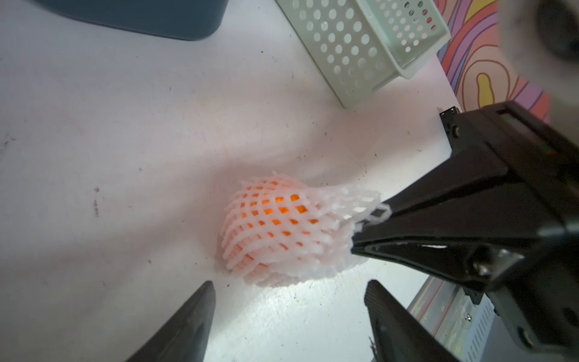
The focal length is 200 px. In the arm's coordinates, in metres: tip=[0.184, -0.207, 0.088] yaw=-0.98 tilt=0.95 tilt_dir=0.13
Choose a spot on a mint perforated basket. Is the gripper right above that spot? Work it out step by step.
Mint perforated basket: at (371, 42)
Going straight down, the gripper lands at: (239, 278)
Error right in the picture ≈ 0.093 m
Error up in the picture ≈ 0.206 m
Picture right, in the arm's axes = (cos(yaw), sin(yaw)) = (cos(-0.98), sin(-0.98)) = (0.557, -0.830)
Picture up, in the arm's axes = (-sin(yaw), cos(yaw)) = (0.830, 0.557)
Move = error right × picture right + error up × picture up = 0.093 × (0.557, -0.830) + 0.206 × (0.830, 0.557) = (0.223, 0.038) m
New position = tip + move = (0.184, -0.207) + (0.223, 0.038) = (0.407, -0.169) m
Length of the move = √(0.223² + 0.038²) = 0.226 m
Lined up (within 0.02 m)? 0.226 ≥ 0.02, so no
